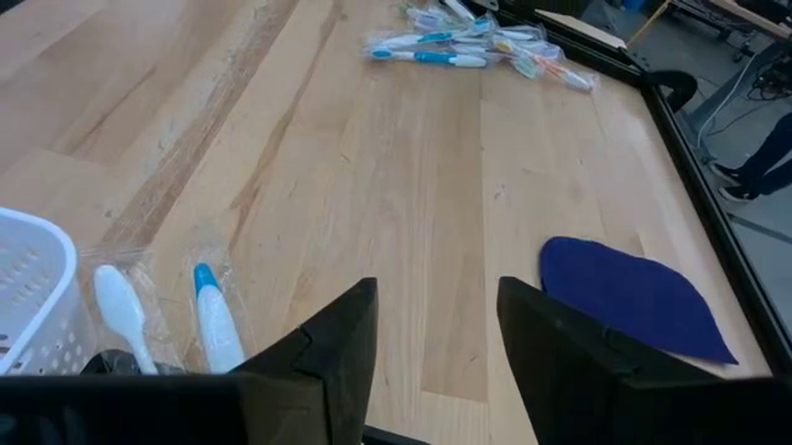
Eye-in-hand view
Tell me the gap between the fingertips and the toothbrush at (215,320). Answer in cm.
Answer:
11.2
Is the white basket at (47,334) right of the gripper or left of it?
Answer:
left
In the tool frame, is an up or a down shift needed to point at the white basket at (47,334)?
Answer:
down
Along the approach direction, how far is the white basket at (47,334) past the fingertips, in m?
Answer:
0.019
